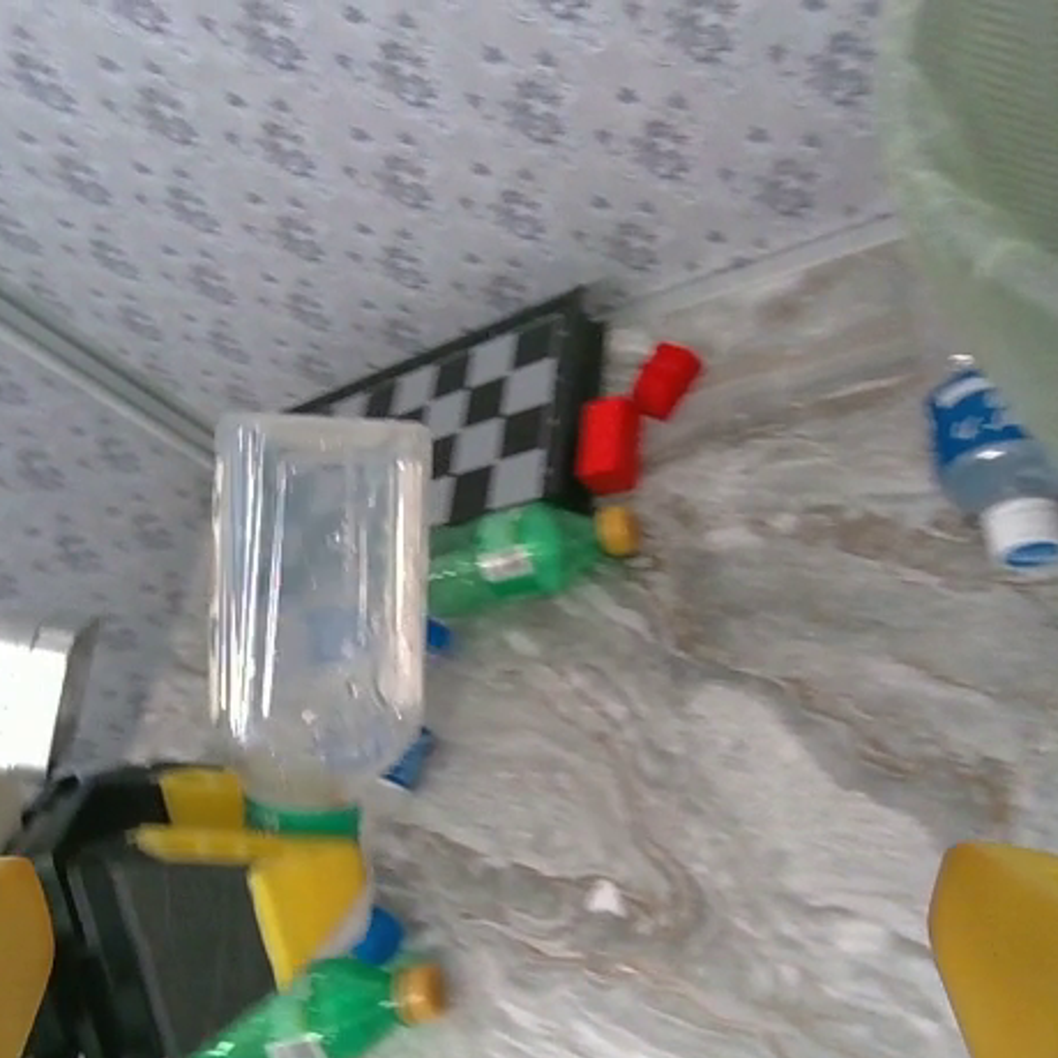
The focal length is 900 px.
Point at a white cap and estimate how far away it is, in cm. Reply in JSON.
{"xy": [1022, 529], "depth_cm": 39.5}
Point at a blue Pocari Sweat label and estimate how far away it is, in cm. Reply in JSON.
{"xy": [971, 420], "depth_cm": 41.3}
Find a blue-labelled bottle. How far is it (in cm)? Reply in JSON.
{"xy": [996, 473], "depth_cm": 40.8}
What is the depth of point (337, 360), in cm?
85.8
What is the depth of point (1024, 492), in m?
0.404
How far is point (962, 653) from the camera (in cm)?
43.0
